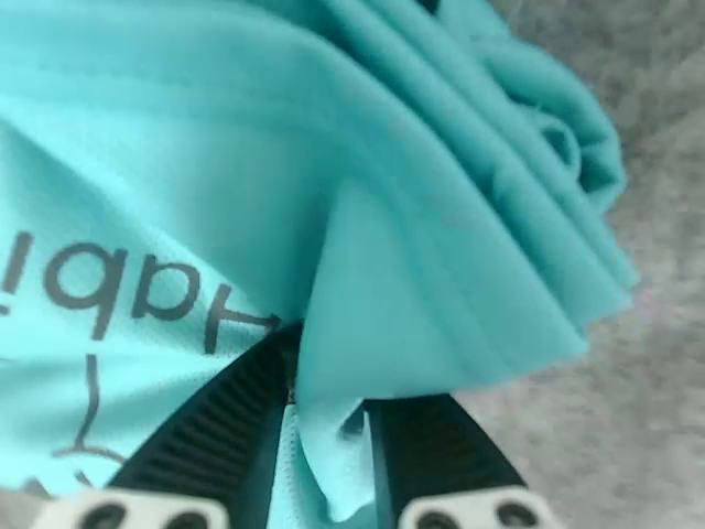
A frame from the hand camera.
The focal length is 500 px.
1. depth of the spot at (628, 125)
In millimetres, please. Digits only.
96
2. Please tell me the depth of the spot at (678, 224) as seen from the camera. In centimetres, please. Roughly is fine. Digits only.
11
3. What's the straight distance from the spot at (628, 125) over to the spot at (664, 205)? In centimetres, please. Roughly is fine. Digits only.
2
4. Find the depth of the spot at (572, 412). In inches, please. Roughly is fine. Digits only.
6
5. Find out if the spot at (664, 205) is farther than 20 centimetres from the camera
no
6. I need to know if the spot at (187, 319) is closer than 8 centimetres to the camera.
no
